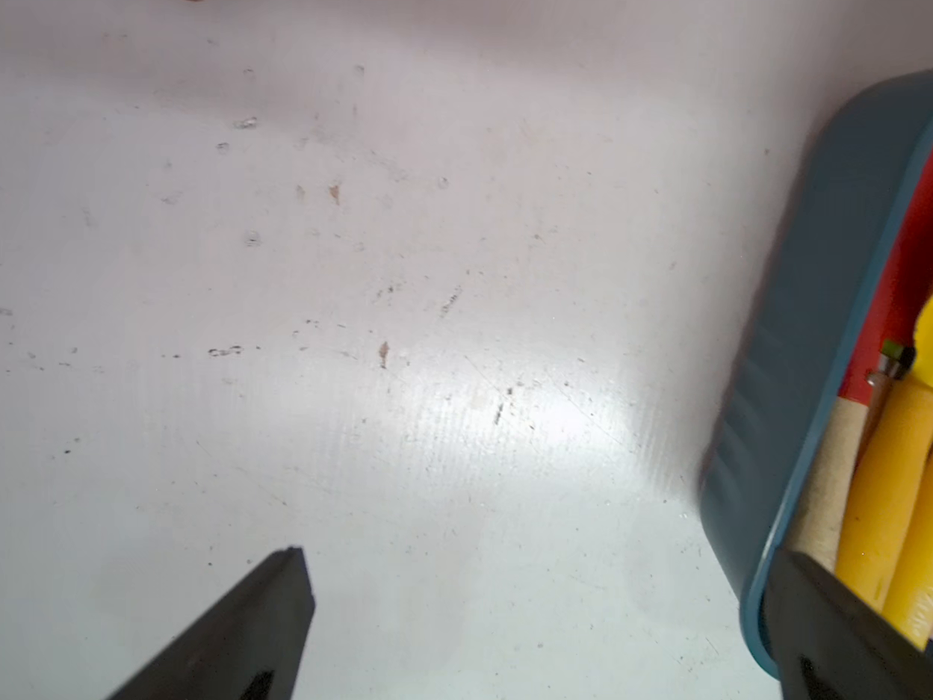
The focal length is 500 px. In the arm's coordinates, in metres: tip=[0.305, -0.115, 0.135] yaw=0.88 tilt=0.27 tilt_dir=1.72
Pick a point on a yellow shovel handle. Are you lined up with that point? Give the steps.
Yellow shovel handle: at (892, 465)
Going straight down, the gripper lands at: (480, 343)
Gap right in the picture ≈ 0.159 m
Gap up in the picture ≈ -0.040 m
Picture right, in the arm's axes = (cos(yaw), sin(yaw)) = (cos(0.88), sin(0.88)) = (0.637, 0.771)
Picture up, in the arm's axes = (-sin(yaw), cos(yaw)) = (-0.771, 0.637)
Move = gap right * picture right + gap up * picture up = 0.159 * (0.637, 0.771) + (-0.040) * (-0.771, 0.637) = (0.132, 0.097) m
Goal = tip + move = (0.305, -0.115) + (0.132, 0.097) = (0.437, -0.018) m
Distance to move = sqrt(0.132^2 + 0.097^2) = 0.164 m
Lined up (within 0.02 m)? 0.164 >= 0.02, so no
